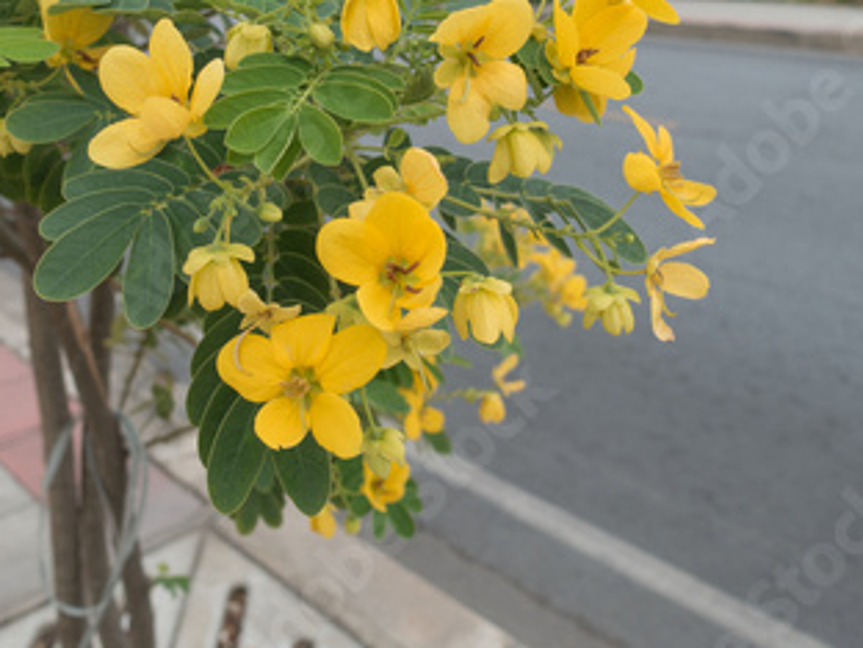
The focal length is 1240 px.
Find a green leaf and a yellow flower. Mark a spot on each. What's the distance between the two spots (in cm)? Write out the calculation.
Green leaf: at (150, 272), depth: about 37.0 cm
Yellow flower: at (305, 380), depth: about 35.7 cm
Offset in the image plane: about 5.5 cm
Depth offset = 37.0 - 35.7 = 1.3 cm
Distance = sqrt(offset in the image plane^2 + depth offset^2) = sqrt(5.5^2 + 1.3^2) = 5.7 cm
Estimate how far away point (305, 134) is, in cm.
35.2
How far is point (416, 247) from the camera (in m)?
0.340
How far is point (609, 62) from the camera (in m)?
0.359
